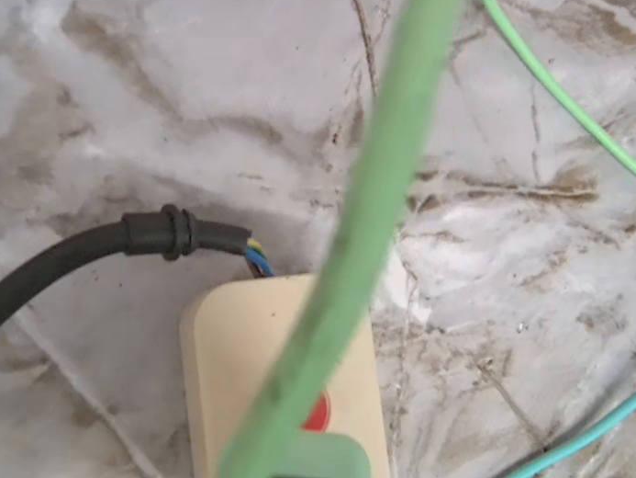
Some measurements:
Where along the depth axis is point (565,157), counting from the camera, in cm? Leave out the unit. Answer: 22.2
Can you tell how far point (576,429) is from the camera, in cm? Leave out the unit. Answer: 20.9
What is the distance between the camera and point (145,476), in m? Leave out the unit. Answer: 0.163
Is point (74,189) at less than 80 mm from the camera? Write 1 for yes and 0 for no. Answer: 0
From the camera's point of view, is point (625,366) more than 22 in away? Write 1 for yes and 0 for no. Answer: 0
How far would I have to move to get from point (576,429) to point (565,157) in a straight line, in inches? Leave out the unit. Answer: 3.4
